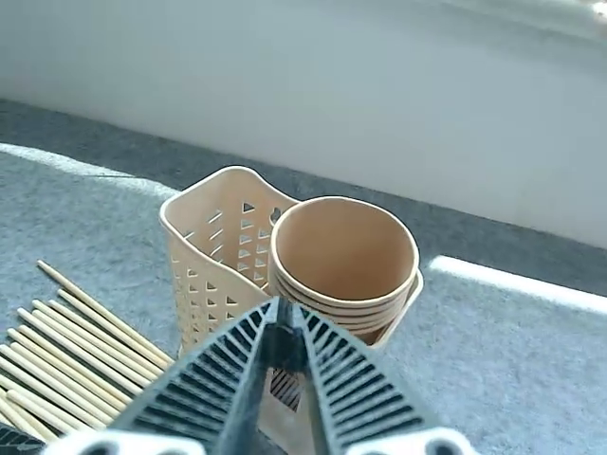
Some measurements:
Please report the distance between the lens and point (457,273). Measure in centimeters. 47.2 cm.
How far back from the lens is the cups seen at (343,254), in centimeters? 25.4 cm.
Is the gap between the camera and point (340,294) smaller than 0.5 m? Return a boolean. True
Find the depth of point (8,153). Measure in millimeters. 493 mm.
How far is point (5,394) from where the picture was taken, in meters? 0.298 m.
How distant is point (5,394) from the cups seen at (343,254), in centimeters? 25.9 cm.
